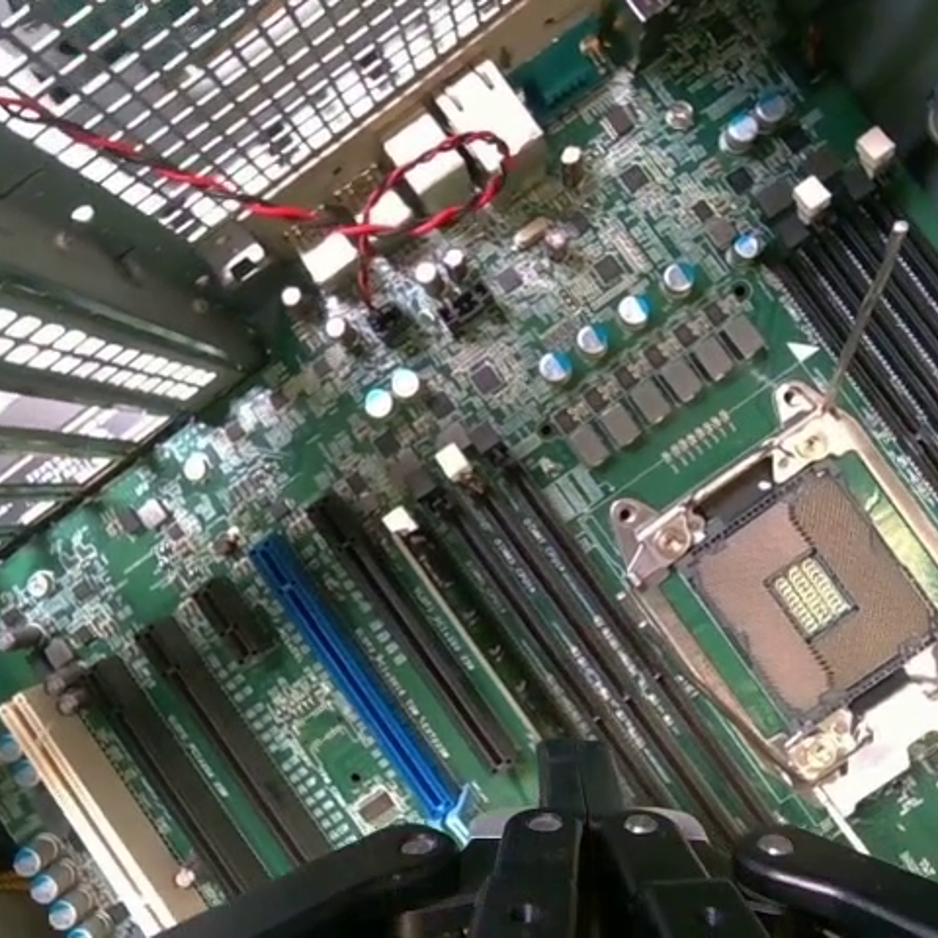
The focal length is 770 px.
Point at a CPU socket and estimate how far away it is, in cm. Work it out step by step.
Position in the image: (811, 598)
Edge pixels: (723, 471), (913, 746)
Apparent size = √((913 − 723)² + (746 − 471)²) = 334 px
Real size ≈ 8.7 cm
Depth = focal length × real size / apparent size = 770 × 8.7 / 334 = 20.1 cm
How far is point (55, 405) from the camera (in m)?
0.173
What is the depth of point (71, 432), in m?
0.190
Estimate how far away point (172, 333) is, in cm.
17.5
